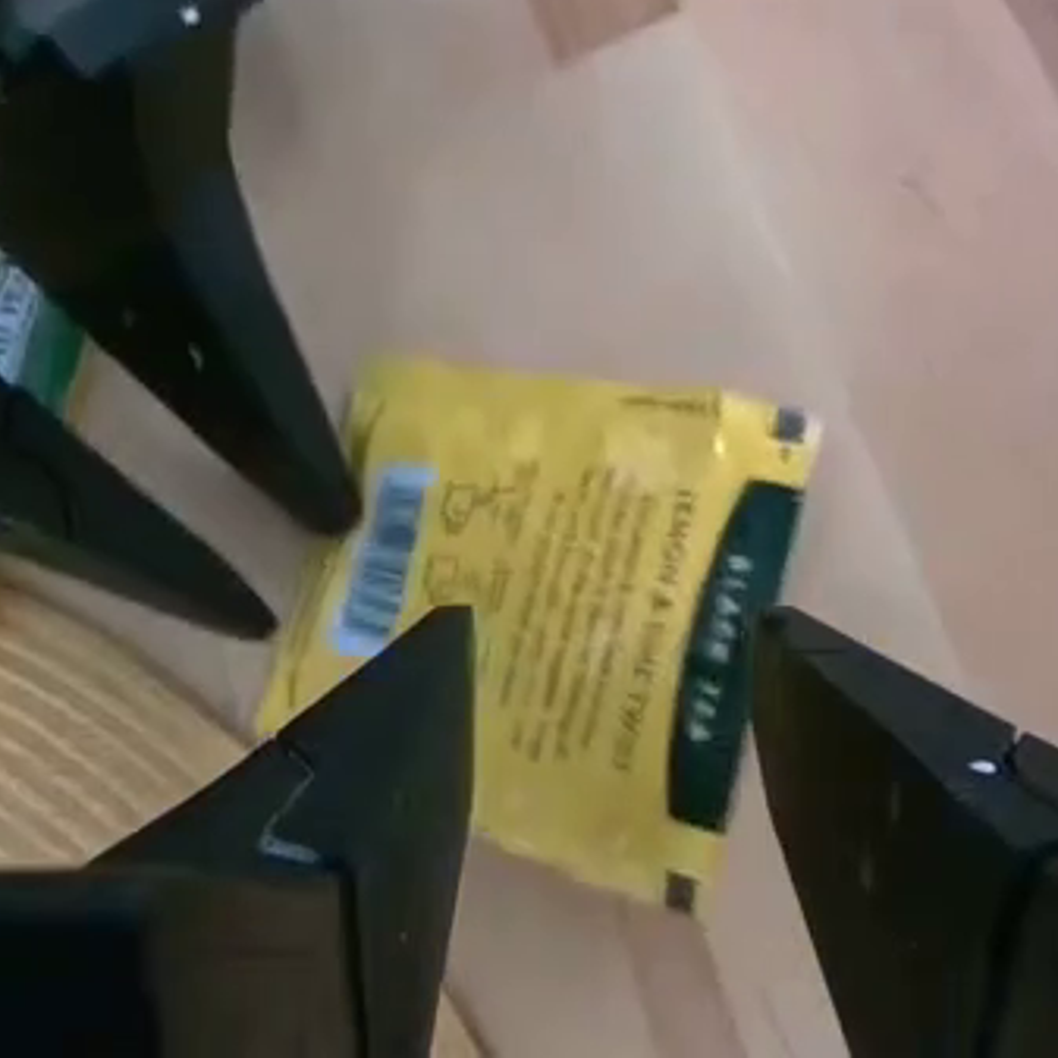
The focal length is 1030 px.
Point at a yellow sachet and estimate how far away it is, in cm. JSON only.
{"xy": [579, 503], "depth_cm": 14.4}
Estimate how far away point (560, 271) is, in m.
0.160
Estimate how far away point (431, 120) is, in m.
0.172
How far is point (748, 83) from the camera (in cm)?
15.8
